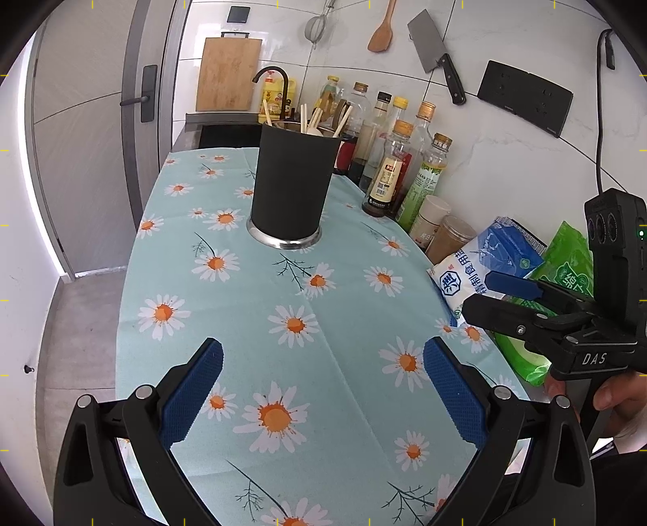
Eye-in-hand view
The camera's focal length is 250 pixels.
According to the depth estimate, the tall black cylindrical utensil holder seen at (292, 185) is 29.8 centimeters from the camera.
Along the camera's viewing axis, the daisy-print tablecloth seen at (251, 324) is 25.0 centimeters out.
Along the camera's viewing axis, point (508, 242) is 29.6 centimeters out.
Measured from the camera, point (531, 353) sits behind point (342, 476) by 9.5 centimeters.
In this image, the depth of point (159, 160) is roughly 92.9 centimeters.
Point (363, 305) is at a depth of 30.6 centimeters.
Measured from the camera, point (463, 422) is 6.7 centimeters away.
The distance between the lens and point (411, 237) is 44.2 centimeters.
